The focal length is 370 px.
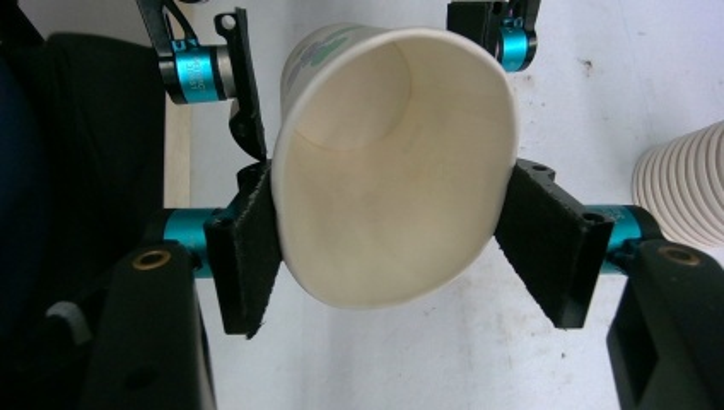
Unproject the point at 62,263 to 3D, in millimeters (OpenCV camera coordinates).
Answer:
(-211, 42, 260)

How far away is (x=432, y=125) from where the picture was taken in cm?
13.5

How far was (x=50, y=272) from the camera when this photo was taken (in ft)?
0.83

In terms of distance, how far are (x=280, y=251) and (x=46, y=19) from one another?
3.549 feet

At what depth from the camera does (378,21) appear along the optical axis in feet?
0.77

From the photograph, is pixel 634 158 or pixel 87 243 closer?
pixel 634 158

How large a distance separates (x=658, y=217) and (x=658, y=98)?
0.314 feet

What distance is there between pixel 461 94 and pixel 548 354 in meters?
0.17

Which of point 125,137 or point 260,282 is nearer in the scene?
point 260,282

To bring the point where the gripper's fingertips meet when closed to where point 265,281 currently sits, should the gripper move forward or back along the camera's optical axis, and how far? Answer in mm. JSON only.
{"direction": "back", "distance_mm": 25}

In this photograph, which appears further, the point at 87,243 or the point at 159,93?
the point at 159,93

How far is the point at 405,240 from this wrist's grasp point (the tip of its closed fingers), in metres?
0.02

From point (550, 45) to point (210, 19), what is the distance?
0.22m

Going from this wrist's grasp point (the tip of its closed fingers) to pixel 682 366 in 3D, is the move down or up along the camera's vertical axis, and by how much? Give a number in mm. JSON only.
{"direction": "down", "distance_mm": 16}

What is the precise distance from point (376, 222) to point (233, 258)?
2.72 inches

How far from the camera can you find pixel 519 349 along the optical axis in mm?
204

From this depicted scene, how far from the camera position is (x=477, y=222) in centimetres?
11.4

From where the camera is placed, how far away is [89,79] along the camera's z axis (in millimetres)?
293

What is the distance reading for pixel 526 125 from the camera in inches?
9.34

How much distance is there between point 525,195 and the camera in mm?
95

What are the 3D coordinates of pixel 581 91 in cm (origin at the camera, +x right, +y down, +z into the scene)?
(15.0, -7.7, 25.1)

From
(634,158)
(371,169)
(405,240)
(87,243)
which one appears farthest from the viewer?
(87,243)

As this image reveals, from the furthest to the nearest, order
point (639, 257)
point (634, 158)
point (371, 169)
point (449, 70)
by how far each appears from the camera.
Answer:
point (634, 158)
point (371, 169)
point (449, 70)
point (639, 257)

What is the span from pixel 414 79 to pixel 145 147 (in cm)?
24.6

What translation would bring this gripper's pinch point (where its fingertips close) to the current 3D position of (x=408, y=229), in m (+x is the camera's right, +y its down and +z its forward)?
(0.008, 0.002, 0.019)

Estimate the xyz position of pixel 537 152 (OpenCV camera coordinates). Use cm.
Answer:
(11.1, -3.3, 23.4)

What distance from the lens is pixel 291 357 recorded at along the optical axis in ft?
0.60
